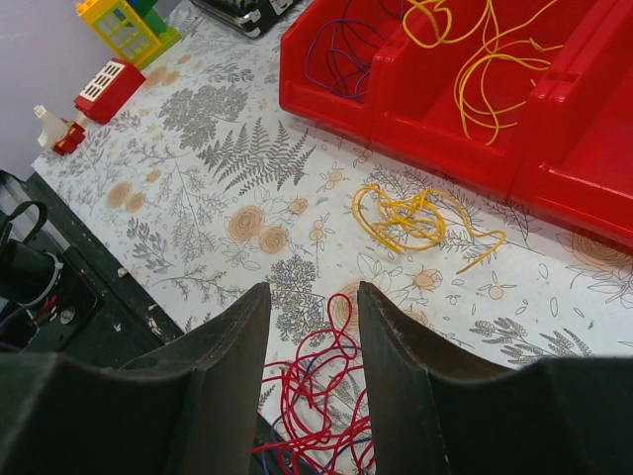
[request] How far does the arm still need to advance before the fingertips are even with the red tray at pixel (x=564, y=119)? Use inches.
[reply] 4.8 inches.
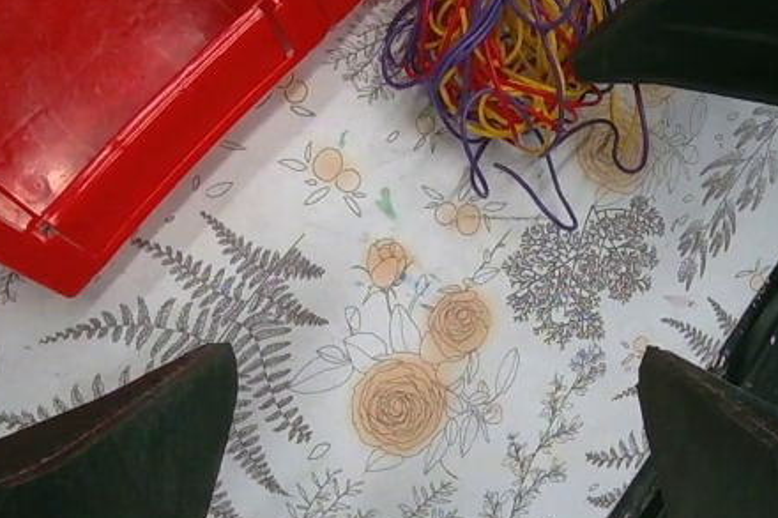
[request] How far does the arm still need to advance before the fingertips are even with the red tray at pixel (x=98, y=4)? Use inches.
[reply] 5.5 inches.
